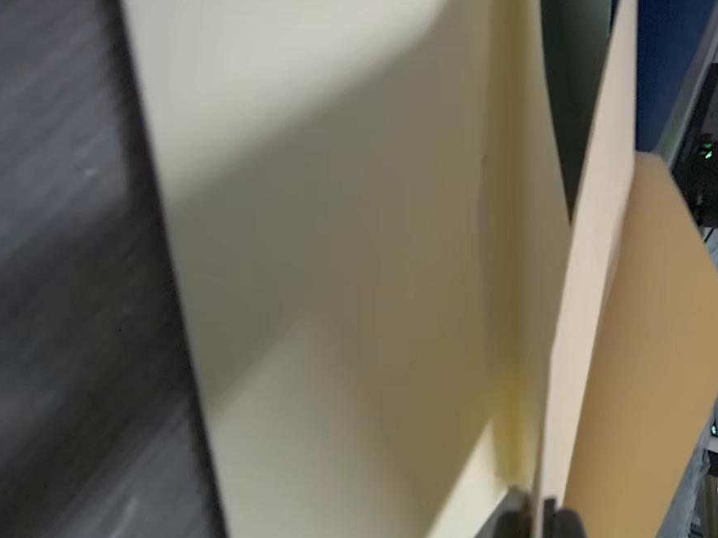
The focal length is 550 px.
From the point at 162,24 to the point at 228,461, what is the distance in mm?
71

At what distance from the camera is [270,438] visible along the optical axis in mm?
121

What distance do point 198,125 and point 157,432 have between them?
48mm

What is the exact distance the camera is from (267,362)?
11.6 centimetres

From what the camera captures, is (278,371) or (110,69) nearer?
(110,69)

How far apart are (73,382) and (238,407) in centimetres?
2.8

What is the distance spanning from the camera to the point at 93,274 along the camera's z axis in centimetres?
9.2

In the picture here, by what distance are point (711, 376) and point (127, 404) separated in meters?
0.168

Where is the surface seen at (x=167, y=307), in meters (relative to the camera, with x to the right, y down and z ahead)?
(-0.028, 0.005, 0.100)

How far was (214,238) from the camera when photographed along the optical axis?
3.95 inches

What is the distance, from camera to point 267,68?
0.094 metres

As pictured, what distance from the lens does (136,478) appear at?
105 mm

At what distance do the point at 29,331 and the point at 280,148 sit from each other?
0.041 meters

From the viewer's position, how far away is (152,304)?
3.88 inches

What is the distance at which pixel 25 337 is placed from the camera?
0.292 ft

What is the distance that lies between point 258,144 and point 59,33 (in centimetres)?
2.8

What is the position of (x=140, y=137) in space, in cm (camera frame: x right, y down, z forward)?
(-2.9, -1.8, 8.9)

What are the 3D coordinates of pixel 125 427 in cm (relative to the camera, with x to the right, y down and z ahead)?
(-3.3, 2.2, 10.1)

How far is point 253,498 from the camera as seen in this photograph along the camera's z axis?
12.1 cm
